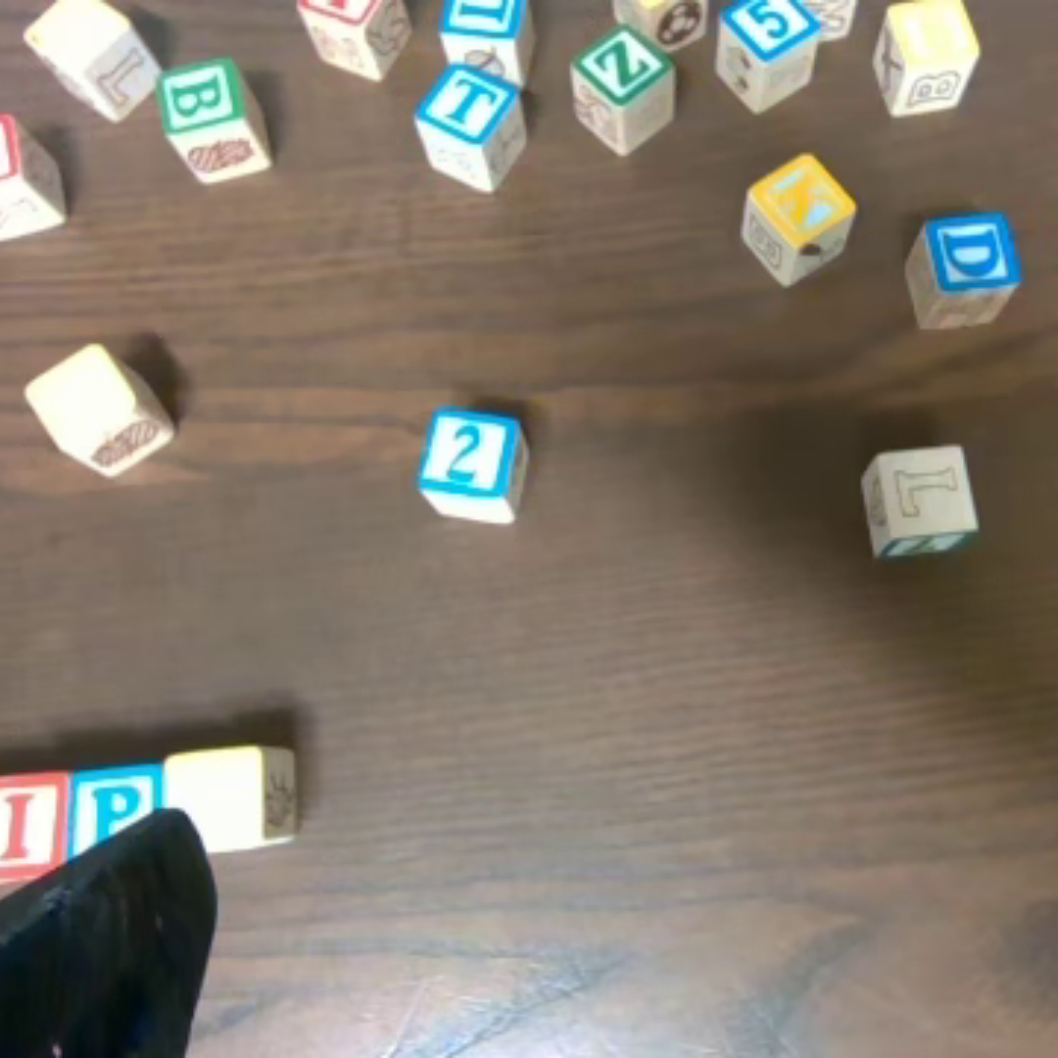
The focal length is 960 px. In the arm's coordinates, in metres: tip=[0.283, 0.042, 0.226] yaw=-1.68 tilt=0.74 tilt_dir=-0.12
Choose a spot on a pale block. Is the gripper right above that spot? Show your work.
Pale block: pixel (101, 412)
Going straight down, the gripper lands at: (664, 848)
Offset right in the image ~ -0.194 m
Offset up in the image ~ 0.139 m
Image right, in the arm's axes = (cos(yaw), sin(yaw)) = (cos(-1.68), sin(-1.68)) = (-0.109, -0.994)
Image up, in the arm's axes = (-sin(yaw), cos(yaw)) = (0.994, -0.109)
Move = offset right * image right + offset up * image up = -0.194 * (-0.109, -0.994) + 0.139 * (0.994, -0.109) = (0.159, 0.178) m
Goal = tip + move = (0.283, 0.042) + (0.159, 0.178) = (0.442, 0.220) m
Distance to move = sqrt(0.159**2 + 0.178**2) = 0.239 m
Lined up (within 0.02 m)? 0.239 >= 0.02, so no
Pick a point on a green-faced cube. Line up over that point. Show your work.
Green-faced cube: pixel (213, 116)
Going straight down, the gripper lands at: (664, 848)
Offset right in the image ~ -0.172 m
Offset up in the image ~ 0.259 m
Image right, in the arm's axes = (cos(yaw), sin(yaw)) = (cos(-1.68), sin(-1.68)) = (-0.109, -0.994)
Image up, in the arm's axes = (-sin(yaw), cos(yaw)) = (0.994, -0.109)
Move = offset right * image right + offset up * image up = -0.172 * (-0.109, -0.994) + 0.259 * (0.994, -0.109) = (0.276, 0.143) m
Goal = tip + move = (0.283, 0.042) + (0.276, 0.143) = (0.559, 0.185) m
Distance to move = sqrt(0.276**2 + 0.143**2) = 0.311 m
Lined up already (within 0.02 m)? 0.311 >= 0.02, so no
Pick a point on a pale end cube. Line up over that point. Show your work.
Pale end cube: pixel (918, 489)
Going straight down, the gripper lands at: (664, 848)
Offset right in the image ~ 0.085 m
Offset up in the image ~ 0.115 m
Image right, in the arm's axes = (cos(yaw), sin(yaw)) = (cos(-1.68), sin(-1.68)) = (-0.109, -0.994)
Image up, in the arm's axes = (-sin(yaw), cos(yaw)) = (0.994, -0.109)
Move = offset right * image right + offset up * image up = 0.085 * (-0.109, -0.994) + 0.115 * (0.994, -0.109) = (0.105, -0.097) m
Goal = tip + move = (0.283, 0.042) + (0.105, -0.097) = (0.388, -0.055) m
Distance to move = sqrt(0.105**2 + (-0.097)**2) = 0.143 m
Lined up already (within 0.02 m)? 0.143 >= 0.02, so no
